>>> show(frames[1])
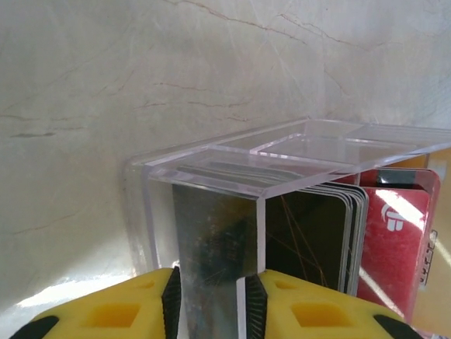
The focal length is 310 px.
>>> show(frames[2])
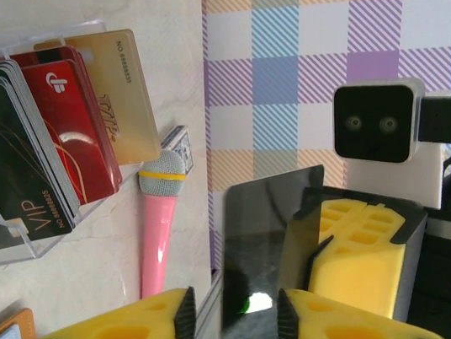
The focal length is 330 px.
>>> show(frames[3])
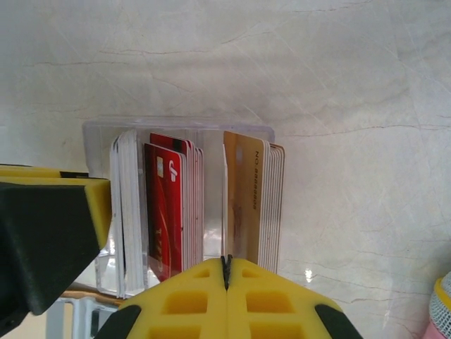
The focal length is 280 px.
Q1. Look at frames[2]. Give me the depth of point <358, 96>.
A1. Approximately 0.174 metres.

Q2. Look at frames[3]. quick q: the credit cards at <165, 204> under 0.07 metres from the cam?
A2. No.

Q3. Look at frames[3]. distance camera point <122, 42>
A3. Close to 0.181 metres.

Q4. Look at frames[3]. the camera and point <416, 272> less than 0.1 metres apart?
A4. No.

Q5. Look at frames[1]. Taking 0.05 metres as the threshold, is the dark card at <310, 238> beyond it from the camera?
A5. Yes.

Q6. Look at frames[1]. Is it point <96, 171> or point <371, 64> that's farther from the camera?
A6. Looks like point <371, 64>.

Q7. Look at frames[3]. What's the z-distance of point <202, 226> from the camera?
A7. The depth is 0.143 metres.

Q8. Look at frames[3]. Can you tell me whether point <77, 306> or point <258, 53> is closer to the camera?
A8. That's point <258, 53>.

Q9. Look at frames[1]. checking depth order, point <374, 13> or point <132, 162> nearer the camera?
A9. Point <132, 162>, it seems.

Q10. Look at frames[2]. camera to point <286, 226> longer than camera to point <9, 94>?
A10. No.

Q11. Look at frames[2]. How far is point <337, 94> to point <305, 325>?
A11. Close to 0.143 metres.

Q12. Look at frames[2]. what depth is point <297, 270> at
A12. Maybe 0.109 metres.

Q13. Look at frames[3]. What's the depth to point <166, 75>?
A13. About 0.183 metres.

